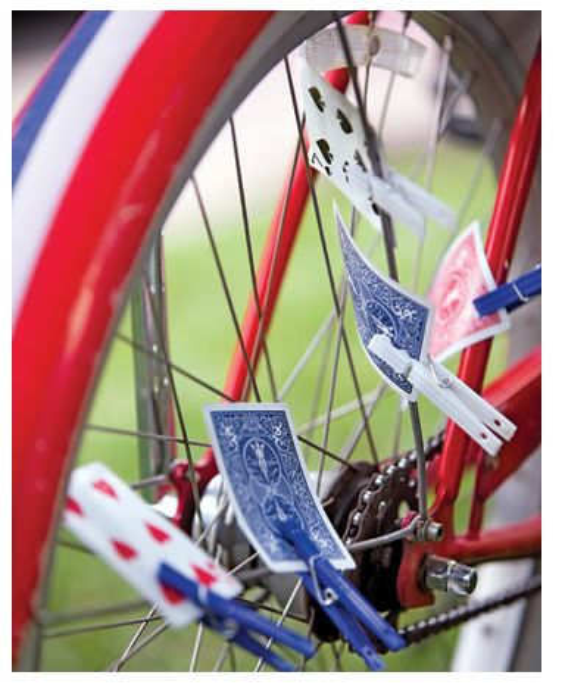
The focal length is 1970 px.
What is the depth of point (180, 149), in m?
0.749
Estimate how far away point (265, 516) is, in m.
0.800
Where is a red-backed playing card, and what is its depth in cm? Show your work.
Position in the image: (459, 297)
Opposite edges: (456, 352), (471, 224)
Apparent span = sqrt((471 - 456)^2 + (352 - 224)^2) = 129 px
Real span: about 6.5 cm
Depth = focal length * real span / apparent span = 1970 * 6.5 / 129 = 99.3 cm
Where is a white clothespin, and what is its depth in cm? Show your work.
Position in the image: (449, 396)
Opposite edges: (372, 337), (509, 438)
Apparent span = sqrt((509 - 372)^2 + (438 - 337)^2) = 170 px
Real span: about 7.5 cm
Depth = focal length * real span / apparent span = 1970 * 7.5 / 170 = 86.9 cm
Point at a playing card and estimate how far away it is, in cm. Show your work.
Position in the image: (384, 311)
Opposite edges: (334, 203), (417, 394)
Apparent span = sqrt((417 - 334)^2 + (394 - 203)^2) = 208 px
Real span: about 9.0 cm
Depth = focal length * real span / apparent span = 1970 * 9.0 / 208 = 85.2 cm
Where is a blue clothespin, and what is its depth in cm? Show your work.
Position in the image: (340, 596)
Opposite edges: (278, 513), (381, 666)
Apparent span = sqrt((381 - 278)^2 + (666 - 513)^2) = 184 px
Real span: about 7.7 cm
Depth = focal length * real span / apparent span = 1970 * 7.7 / 184 = 82.4 cm
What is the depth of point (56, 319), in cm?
72.8
